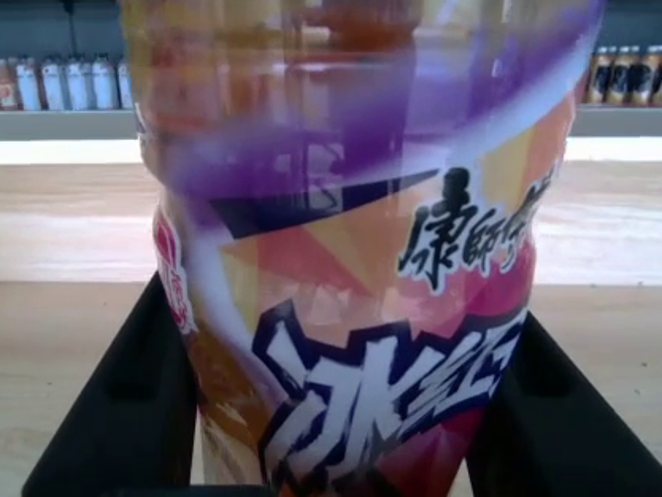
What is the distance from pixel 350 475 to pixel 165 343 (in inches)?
1.49

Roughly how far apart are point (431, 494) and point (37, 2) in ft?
7.27

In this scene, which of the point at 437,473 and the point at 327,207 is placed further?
the point at 437,473

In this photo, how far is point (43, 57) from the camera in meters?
1.89

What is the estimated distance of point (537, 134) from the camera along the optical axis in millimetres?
67

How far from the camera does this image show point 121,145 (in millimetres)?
359

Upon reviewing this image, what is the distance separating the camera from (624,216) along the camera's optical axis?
50.1 cm

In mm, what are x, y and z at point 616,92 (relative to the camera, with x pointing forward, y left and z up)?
(1708, -868, 475)

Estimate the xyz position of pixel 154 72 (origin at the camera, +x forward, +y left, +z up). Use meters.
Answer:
(0.063, 0.022, 0.022)

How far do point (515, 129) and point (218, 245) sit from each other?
0.128ft

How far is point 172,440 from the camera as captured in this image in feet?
0.25

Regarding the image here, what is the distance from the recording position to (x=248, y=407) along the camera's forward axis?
0.261 feet

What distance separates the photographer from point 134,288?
492 millimetres

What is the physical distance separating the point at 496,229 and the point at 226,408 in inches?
1.93

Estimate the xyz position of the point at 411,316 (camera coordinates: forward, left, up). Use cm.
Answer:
(7.0, -1.1, -0.9)

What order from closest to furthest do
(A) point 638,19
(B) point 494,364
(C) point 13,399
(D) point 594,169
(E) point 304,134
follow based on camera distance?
(E) point 304,134 < (B) point 494,364 < (C) point 13,399 < (D) point 594,169 < (A) point 638,19

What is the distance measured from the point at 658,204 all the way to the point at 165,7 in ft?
1.76

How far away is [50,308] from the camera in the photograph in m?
0.46

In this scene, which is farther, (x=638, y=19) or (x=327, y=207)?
(x=638, y=19)

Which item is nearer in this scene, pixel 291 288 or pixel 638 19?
pixel 291 288

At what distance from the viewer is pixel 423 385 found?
7.6 centimetres

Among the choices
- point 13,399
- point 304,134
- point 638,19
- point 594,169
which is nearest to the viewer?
point 304,134

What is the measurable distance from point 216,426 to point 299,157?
0.05 m
